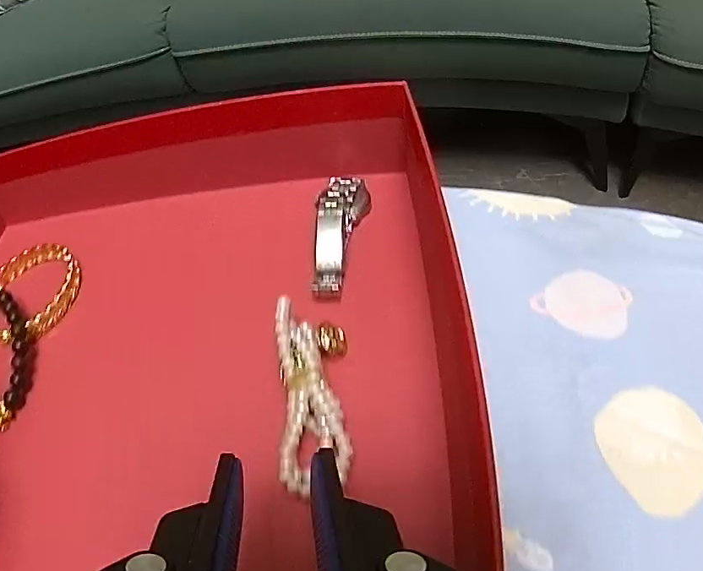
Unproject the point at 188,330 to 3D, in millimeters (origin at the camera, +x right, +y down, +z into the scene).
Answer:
(-63, 17, 194)

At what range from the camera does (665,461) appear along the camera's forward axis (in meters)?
0.139

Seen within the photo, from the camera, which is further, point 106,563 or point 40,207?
point 40,207

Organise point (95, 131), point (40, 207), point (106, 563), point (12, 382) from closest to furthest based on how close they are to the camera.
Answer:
point (106, 563) < point (12, 382) < point (95, 131) < point (40, 207)

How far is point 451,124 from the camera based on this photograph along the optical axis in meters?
1.006

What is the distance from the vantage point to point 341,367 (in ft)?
0.580

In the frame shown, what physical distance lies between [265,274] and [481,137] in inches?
33.97

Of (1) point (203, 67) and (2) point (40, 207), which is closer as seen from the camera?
(2) point (40, 207)

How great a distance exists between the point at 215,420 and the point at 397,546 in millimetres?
98

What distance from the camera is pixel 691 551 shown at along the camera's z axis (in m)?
0.118

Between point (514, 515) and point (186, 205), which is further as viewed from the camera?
point (186, 205)

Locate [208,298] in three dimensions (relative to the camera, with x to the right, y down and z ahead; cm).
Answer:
(-5.8, 0.5, 20.4)

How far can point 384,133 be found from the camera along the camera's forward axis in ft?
0.773

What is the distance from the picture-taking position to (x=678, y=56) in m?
0.563

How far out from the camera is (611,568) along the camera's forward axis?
0.120m

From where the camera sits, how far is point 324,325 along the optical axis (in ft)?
0.595

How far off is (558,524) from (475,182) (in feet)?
2.618

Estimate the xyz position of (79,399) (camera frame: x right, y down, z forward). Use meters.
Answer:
(-0.102, 0.043, 0.174)

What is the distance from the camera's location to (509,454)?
14.9 cm

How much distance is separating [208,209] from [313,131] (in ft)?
0.207

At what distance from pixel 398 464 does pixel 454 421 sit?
0.075 ft

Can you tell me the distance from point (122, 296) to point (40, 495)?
0.308 ft

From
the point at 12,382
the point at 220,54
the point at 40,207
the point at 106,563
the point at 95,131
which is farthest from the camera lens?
the point at 220,54
